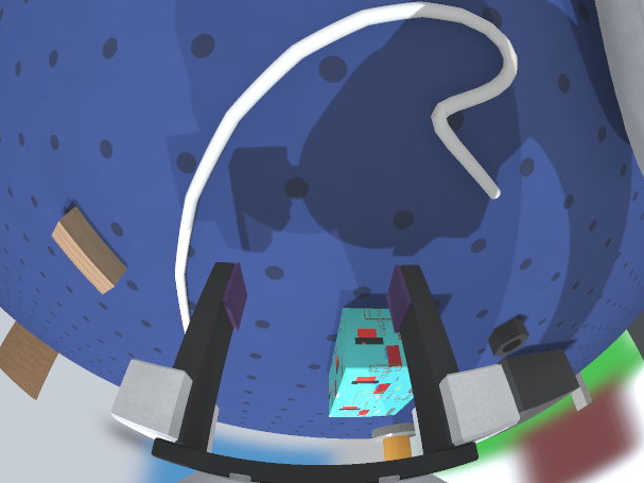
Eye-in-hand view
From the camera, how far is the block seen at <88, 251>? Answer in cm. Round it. about 11 cm
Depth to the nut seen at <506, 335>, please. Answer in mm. about 159 mm
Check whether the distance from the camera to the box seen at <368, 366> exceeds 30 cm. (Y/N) N
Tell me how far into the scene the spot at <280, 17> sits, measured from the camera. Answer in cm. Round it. about 6 cm
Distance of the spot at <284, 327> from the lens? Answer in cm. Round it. about 16 cm
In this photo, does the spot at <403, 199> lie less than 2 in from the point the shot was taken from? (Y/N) N
